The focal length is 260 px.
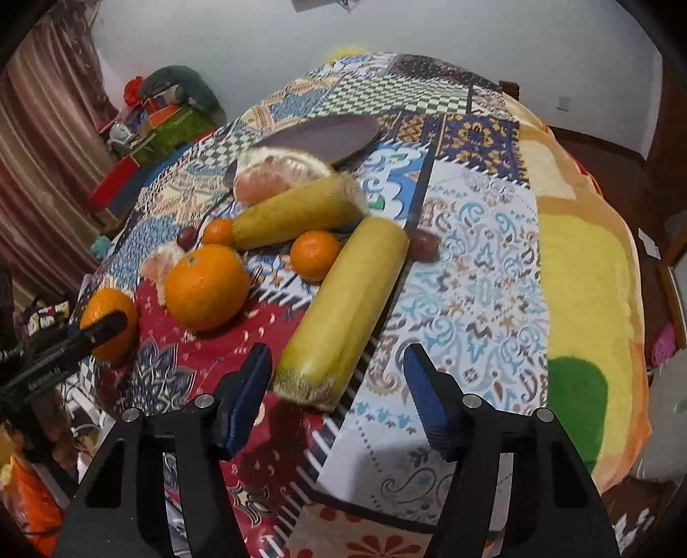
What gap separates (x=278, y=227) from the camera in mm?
173

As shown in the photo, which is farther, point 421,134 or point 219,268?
point 421,134

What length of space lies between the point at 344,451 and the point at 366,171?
21.9 centimetres

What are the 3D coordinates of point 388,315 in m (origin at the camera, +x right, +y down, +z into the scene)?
(0.028, 0.017, 0.139)

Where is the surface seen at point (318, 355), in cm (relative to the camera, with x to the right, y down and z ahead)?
(-0.7, 2.9, 10.7)

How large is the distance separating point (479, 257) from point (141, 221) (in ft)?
1.341

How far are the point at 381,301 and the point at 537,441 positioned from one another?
96 mm

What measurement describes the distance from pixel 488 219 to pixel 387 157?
0.384ft

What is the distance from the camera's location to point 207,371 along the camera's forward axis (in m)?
0.143

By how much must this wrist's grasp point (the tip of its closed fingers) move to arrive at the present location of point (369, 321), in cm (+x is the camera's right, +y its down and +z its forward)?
(1.5, -1.9, -0.7)

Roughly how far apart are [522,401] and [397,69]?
60.8 centimetres

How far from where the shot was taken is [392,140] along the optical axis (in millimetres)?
249

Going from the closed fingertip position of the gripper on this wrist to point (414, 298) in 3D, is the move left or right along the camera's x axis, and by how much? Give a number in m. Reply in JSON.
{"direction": "right", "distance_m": 0.043}

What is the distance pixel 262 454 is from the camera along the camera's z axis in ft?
0.353

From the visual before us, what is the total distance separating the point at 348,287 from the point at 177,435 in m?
0.095

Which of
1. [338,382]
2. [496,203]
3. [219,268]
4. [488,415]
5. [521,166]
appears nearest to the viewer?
[488,415]

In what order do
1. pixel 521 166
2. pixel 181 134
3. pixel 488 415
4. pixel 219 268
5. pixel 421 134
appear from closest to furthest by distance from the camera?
pixel 488 415 < pixel 219 268 < pixel 521 166 < pixel 421 134 < pixel 181 134

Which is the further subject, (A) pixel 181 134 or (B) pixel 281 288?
(A) pixel 181 134

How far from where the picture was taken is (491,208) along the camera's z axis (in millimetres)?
172

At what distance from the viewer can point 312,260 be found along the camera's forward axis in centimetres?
15.9

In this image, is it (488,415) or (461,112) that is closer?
(488,415)

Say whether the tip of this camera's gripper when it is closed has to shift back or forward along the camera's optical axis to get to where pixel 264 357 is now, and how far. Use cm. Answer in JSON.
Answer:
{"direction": "back", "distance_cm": 3.0}

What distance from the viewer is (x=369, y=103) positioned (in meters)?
0.361

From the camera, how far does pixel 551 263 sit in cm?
14.3

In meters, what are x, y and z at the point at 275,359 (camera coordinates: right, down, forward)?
(-0.032, 0.041, 0.139)

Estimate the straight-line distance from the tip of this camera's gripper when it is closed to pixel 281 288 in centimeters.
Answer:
6.8

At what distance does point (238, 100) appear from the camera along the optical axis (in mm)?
1302
